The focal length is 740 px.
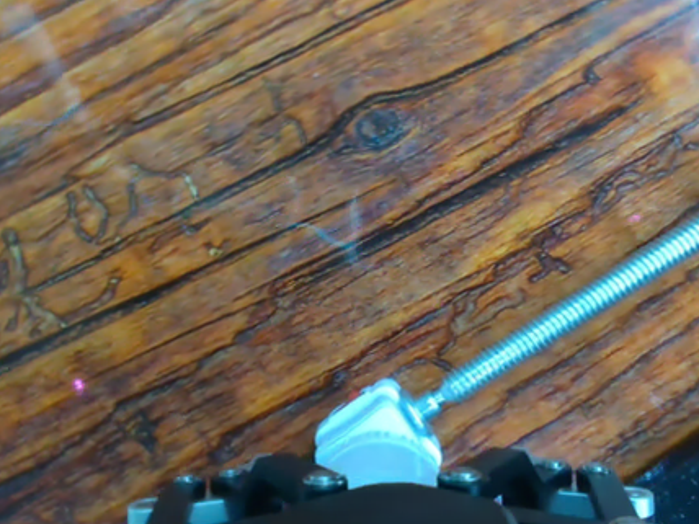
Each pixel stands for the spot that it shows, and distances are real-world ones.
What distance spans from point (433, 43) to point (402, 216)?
0.08 metres

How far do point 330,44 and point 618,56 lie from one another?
135mm

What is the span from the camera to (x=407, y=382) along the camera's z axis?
0.35 m

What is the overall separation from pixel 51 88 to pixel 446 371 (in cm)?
22.6

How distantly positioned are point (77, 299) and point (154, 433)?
0.236 ft

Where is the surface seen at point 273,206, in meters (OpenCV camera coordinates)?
(-0.035, -0.026, 0.349)

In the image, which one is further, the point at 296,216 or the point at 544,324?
the point at 296,216

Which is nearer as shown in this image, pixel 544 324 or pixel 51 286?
pixel 544 324

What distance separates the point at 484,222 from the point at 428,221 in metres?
0.03

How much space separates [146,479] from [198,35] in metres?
0.21

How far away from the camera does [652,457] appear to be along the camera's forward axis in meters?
0.34

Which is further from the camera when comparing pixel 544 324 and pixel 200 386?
pixel 200 386

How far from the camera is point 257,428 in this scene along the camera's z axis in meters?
0.35

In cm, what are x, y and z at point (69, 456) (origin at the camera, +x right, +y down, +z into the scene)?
(-12.9, 9.0, 35.7)

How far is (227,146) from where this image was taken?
1.146 ft

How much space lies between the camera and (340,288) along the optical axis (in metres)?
0.35

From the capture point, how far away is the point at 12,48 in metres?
0.35

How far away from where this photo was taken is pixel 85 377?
0.36 metres

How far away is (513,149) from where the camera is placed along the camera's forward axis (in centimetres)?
34.1

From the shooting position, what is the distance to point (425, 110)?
1.128ft

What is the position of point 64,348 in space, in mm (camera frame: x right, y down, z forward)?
(-132, 40, 356)
